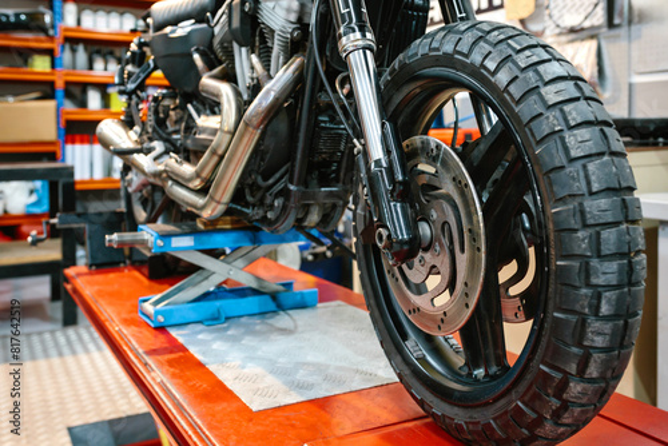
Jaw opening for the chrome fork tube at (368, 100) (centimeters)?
3.5 cm.
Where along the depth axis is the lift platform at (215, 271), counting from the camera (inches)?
85.7 in.
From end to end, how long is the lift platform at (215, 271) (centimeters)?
48.5 cm.
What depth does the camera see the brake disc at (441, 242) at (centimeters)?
142.3 cm.
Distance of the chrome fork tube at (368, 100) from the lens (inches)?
57.9 in.
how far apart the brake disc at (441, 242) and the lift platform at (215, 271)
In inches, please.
34.1 in.
